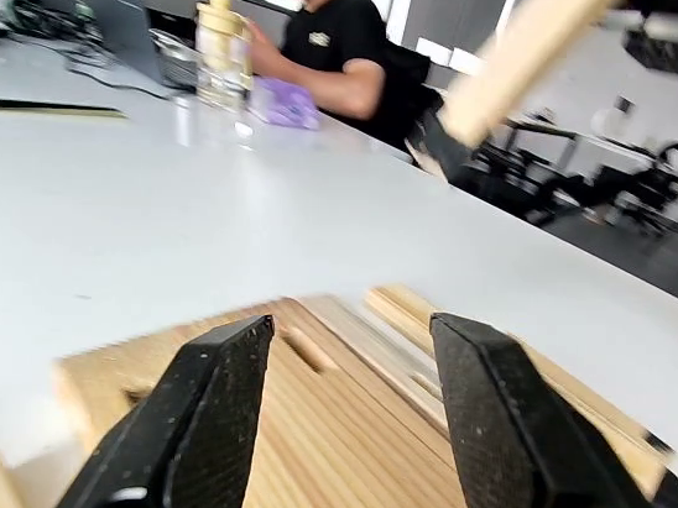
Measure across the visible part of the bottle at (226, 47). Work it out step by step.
Physical size ≈ 9.1 cm
Opposite edges: (197, 48), (248, 47)
Size in pixels = √((248 − 197)² + (48 − 47)²) = 51 px
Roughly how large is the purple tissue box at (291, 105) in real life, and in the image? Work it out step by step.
Physical size ≈ 13.6 cm
Opposite edges: (251, 96), (317, 111)
Size in pixels = √((317 − 251)² + (111 − 96)²) = 68 px
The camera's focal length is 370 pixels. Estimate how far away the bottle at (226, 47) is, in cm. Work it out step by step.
Depth = focal length × physical size / size in pixels = 370 × 9.1 / 51 = 66.0 cm
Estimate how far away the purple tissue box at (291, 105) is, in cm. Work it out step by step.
Depth = focal length × physical size / size in pixels = 370 × 13.6 / 68 = 74.0 cm
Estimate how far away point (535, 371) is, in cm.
6.6
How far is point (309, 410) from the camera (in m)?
0.186
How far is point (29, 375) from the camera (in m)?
0.189
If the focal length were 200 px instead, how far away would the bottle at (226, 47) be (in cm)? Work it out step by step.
Depth = focal length × physical size / size in pixels = 200 × 9.1 / 51 = 35.7 cm
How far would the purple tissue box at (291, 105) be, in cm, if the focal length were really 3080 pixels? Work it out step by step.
Depth = focal length × physical size / size in pixels = 3080 × 13.6 / 68 = 616.0 cm
